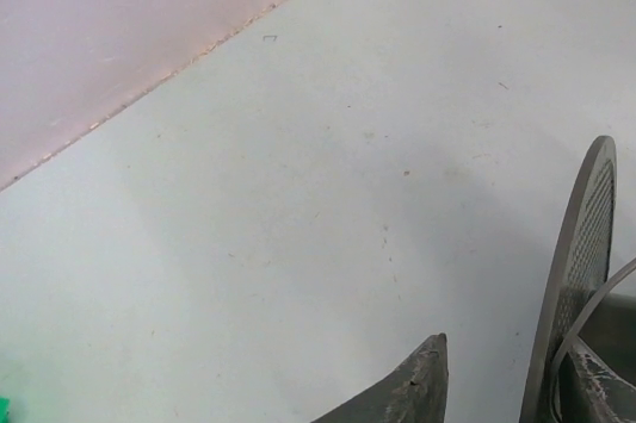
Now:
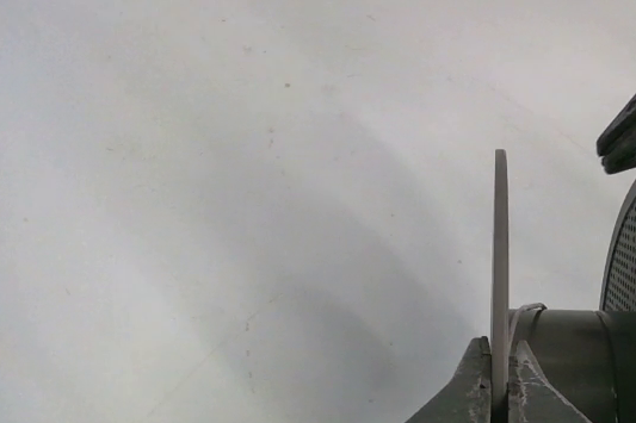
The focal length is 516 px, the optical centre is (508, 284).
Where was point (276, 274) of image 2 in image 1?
hidden
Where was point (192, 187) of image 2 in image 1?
[300, 296]
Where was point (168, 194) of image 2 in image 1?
[276, 304]
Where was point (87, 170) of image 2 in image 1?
[207, 278]
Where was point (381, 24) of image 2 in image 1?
[514, 92]
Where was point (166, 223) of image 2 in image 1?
[270, 338]
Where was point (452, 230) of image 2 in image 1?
hidden
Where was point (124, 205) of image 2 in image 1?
[234, 316]
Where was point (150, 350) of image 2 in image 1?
out of view
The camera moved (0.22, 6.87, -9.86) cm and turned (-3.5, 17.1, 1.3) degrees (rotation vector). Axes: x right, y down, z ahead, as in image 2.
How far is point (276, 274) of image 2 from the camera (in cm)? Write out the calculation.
Same point in image 1: hidden, so can't triangulate
Depth ≈ 38.5 cm
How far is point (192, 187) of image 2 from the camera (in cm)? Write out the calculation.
Same point in image 1: (300, 296)
Lens distortion: small
With the camera's turn undone = (300, 296) rotated by (3.5, -17.1, -1.3) degrees = (89, 271)
Disparity in x = 89 - 192 = -103 px
Pixels from centre = 89 - 508 = -419 px
Depth = (focal length · move right - pixels from centre · move ahead) / disparity = (516 · 0.22 - (-419) · (-9.86)) / (-103) = (113.52 - 4131.34) / (-103) = -4017.82 / (-103) = 39.0 cm
